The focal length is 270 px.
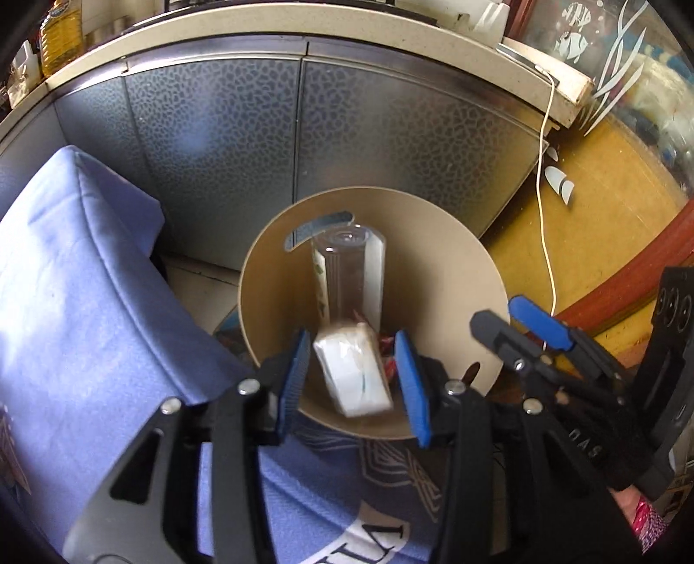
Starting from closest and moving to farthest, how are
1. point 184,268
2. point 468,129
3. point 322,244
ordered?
point 322,244 → point 468,129 → point 184,268

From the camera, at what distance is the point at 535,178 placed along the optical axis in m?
0.351

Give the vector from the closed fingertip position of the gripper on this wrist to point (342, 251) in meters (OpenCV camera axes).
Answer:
(-0.008, -0.054, 0.097)

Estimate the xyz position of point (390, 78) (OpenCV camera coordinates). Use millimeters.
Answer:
(50, -252, 274)

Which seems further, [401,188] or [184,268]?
[184,268]

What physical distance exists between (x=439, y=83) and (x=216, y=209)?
0.515 meters

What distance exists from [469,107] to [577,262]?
9.89 inches

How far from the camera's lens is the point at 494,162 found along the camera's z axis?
342 mm

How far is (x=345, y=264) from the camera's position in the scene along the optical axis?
0.771 feet

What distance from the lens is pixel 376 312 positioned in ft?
0.875

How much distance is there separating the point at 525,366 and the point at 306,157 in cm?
41.3

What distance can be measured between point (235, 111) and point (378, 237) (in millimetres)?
324

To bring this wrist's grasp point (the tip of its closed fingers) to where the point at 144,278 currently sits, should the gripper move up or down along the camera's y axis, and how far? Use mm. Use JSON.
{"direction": "up", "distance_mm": 32}

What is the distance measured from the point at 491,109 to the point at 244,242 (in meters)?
0.605

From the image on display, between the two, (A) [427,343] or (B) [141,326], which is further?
(A) [427,343]

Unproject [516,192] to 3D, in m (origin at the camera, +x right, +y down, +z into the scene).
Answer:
(0.295, -0.147, 0.396)

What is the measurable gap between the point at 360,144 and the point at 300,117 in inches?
3.93

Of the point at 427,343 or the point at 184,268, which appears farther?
the point at 184,268

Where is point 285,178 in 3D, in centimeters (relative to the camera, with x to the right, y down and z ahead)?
(-11.8, -17.2, 44.9)

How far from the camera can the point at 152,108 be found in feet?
1.042

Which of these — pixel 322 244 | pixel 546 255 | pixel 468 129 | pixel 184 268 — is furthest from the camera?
pixel 184 268

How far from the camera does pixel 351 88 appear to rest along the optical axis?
0.295 m

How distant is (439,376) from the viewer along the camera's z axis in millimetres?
86

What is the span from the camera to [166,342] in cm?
10.9

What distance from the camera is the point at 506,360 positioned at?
0.114 meters

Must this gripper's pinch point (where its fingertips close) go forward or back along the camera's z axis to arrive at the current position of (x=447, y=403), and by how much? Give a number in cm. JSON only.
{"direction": "back", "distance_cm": 5.8}

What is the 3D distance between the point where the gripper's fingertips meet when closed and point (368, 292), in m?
0.125
